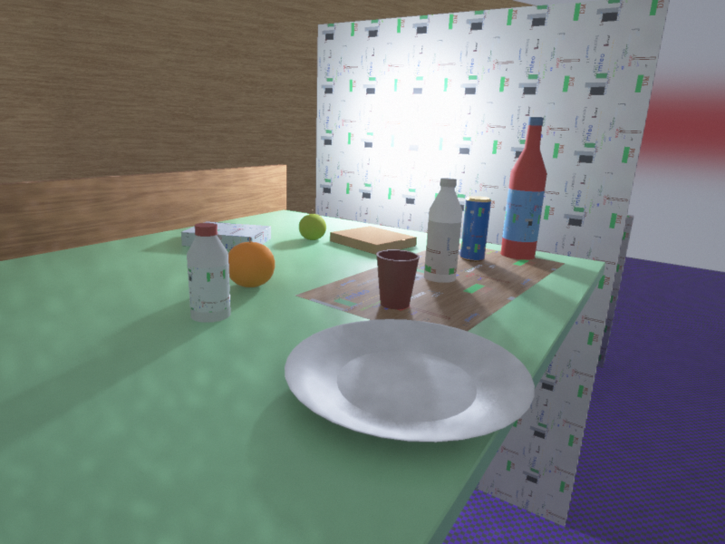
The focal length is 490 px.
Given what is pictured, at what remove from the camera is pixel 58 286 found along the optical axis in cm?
79.3

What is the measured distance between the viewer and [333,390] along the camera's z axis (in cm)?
50.8

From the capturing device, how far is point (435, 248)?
881 millimetres

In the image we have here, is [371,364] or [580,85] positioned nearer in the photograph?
[371,364]

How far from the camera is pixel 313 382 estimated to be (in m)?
0.509

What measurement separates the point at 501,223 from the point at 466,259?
39.7 cm

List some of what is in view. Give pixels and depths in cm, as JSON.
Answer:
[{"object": "bottle", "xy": [525, 198], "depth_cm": 103.8}, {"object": "can", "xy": [475, 228], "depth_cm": 101.8}]

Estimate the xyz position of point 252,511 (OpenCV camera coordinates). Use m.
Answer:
(-0.080, 0.174, 0.354)

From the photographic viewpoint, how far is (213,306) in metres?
0.674

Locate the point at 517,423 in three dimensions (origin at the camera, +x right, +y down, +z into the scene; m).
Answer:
(0.478, 0.467, 1.497)

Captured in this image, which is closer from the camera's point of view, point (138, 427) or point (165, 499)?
point (165, 499)

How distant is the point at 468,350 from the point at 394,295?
0.180m

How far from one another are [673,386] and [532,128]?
1955 mm

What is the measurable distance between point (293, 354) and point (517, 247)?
687 mm

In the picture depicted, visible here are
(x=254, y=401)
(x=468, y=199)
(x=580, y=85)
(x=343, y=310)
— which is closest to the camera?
(x=254, y=401)

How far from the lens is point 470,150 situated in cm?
138.4

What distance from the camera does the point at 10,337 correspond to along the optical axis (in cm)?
60.9

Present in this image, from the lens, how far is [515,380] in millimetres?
519
